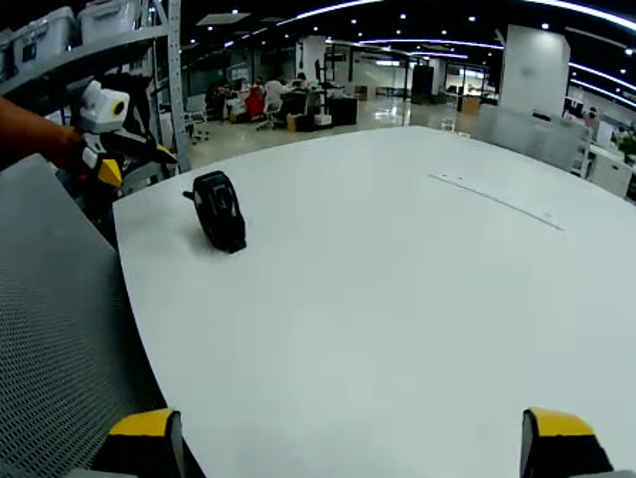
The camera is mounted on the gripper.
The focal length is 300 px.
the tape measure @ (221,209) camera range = 354 mm
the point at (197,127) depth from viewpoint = 4980 mm
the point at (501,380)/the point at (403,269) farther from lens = the point at (403,269)
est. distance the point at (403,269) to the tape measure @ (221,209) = 225 mm
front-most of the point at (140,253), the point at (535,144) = the point at (140,253)
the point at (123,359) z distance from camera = 228 mm
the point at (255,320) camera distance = 262 mm
